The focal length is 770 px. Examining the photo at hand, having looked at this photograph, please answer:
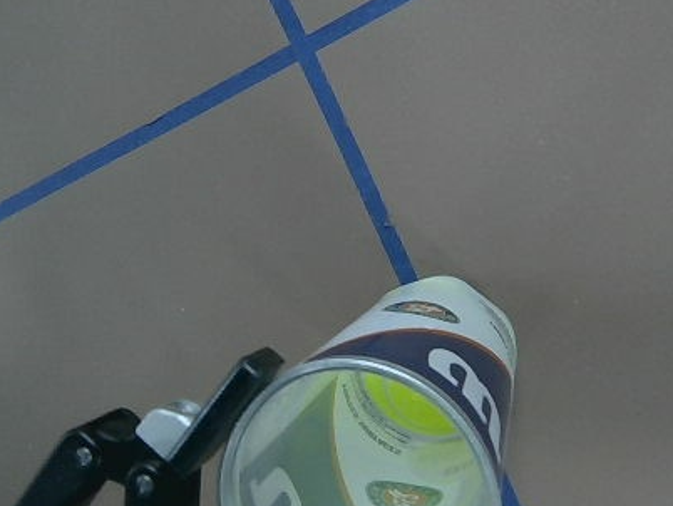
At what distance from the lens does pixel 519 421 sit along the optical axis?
404 millimetres

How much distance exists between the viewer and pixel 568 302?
15.39 inches

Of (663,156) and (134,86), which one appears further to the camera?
(134,86)

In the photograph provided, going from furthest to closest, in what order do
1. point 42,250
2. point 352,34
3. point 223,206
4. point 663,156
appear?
point 42,250 → point 223,206 → point 352,34 → point 663,156

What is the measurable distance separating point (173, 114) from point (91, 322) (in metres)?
0.132

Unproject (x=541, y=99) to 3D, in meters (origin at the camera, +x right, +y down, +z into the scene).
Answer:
(0.101, -0.076, 0.382)

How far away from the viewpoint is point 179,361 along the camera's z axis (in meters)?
0.440

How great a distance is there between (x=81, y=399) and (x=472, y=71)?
292 mm

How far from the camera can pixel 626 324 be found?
0.386 m

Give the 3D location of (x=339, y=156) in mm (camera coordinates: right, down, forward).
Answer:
(1, -51, 407)

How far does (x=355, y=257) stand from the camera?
41.2cm

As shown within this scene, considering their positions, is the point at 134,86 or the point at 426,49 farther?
the point at 134,86

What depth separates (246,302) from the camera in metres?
0.428

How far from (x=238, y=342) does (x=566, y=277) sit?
0.584 feet

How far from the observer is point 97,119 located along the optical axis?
0.434 m

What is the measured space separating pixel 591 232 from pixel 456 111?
3.52 inches

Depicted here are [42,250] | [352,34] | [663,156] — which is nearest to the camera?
[663,156]

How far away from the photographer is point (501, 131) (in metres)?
0.388

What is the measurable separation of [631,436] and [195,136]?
27.5 centimetres

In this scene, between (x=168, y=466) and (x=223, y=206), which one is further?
(x=223, y=206)

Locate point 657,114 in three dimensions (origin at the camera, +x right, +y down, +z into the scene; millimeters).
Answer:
(152, -66, 372)

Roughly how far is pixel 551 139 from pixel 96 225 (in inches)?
10.04

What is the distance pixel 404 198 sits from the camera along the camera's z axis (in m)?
0.403
